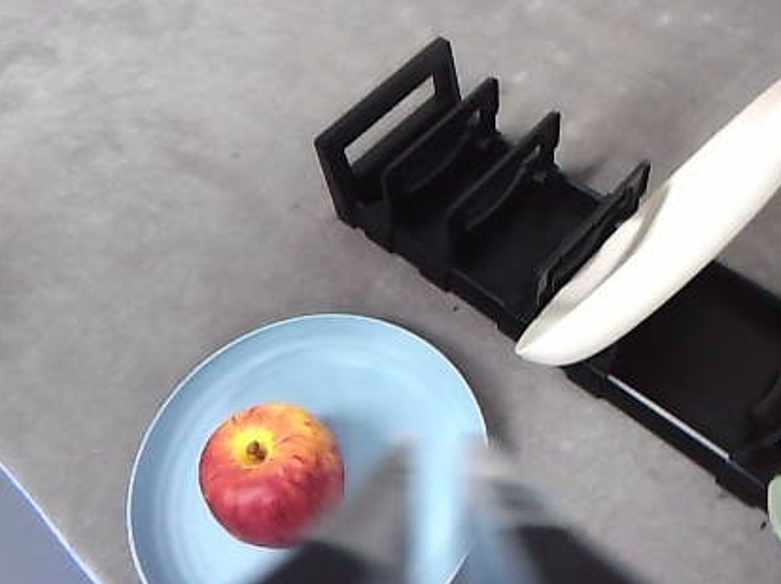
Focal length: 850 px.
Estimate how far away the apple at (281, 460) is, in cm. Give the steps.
Actual span ≈ 6.9 cm
Opposite edges: (220, 522), (320, 422)
Span in the image = sqrt((320 - 220)^2 + (522 - 422)^2) = 141 px
Distance = focal length * actual span / span in the image = 850 * 6.9 / 141 = 41.6 cm
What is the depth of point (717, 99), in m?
0.619
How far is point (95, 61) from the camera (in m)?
0.703
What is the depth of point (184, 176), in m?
0.626
